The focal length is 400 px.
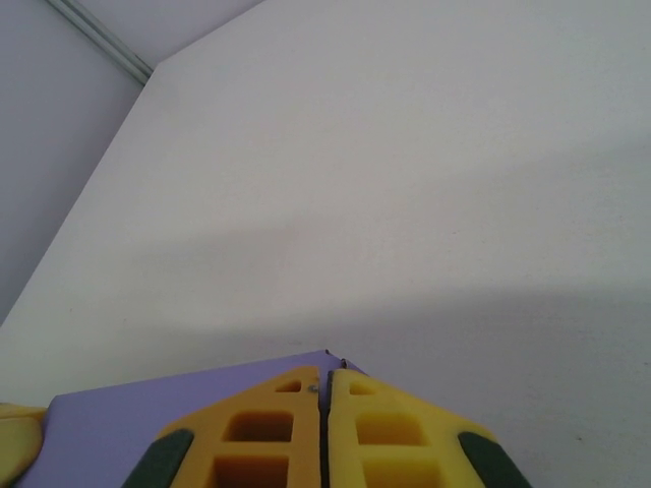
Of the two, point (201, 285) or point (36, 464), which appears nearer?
point (36, 464)

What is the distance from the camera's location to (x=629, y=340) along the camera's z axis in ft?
0.492

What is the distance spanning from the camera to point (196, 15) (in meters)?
0.649

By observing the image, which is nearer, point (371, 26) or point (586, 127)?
point (586, 127)

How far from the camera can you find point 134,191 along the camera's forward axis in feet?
1.643

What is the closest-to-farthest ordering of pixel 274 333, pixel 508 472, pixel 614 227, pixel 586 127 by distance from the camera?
pixel 508 472
pixel 614 227
pixel 586 127
pixel 274 333

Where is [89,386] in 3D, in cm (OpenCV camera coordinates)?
(-20.7, 12.5, 34.2)

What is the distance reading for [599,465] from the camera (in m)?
0.138

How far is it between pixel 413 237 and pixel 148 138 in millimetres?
484

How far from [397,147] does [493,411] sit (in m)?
0.175

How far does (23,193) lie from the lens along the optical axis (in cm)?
62.2

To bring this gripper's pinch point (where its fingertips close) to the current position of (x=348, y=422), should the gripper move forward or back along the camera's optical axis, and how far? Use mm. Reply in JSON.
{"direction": "back", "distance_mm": 26}

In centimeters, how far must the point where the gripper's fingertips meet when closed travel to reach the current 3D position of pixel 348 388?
1.4

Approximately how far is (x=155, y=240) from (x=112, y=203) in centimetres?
16.8

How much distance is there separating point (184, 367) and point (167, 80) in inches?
21.27

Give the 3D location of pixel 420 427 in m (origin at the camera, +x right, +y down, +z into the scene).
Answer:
(0.016, 0.032, 0.068)

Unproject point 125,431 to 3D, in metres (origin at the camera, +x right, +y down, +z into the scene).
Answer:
(-0.071, 0.066, 0.137)

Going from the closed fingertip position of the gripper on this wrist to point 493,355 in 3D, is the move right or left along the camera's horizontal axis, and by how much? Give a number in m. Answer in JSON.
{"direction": "right", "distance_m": 0.072}

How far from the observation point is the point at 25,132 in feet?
2.062

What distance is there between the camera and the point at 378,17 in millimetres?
371

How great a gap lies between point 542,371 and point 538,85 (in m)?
0.165

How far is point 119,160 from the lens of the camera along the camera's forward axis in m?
0.596

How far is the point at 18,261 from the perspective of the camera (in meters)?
0.610

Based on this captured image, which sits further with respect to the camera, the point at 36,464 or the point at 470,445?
the point at 36,464

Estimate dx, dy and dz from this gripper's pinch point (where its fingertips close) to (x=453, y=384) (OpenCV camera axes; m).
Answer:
(0.055, 0.028, 0.084)

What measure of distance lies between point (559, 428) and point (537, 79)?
0.626 feet

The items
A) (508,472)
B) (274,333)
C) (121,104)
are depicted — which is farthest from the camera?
(121,104)
